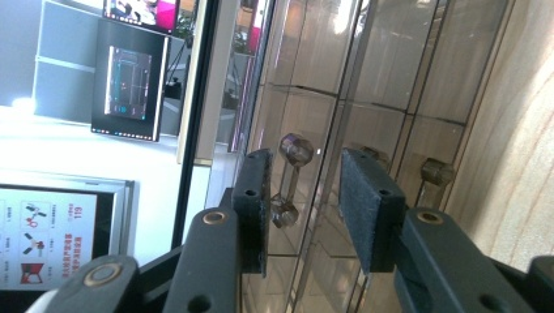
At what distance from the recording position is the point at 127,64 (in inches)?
63.49

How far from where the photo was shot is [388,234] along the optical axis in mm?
75

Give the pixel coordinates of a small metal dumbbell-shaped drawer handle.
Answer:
(292, 179)

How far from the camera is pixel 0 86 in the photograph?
1.755 meters
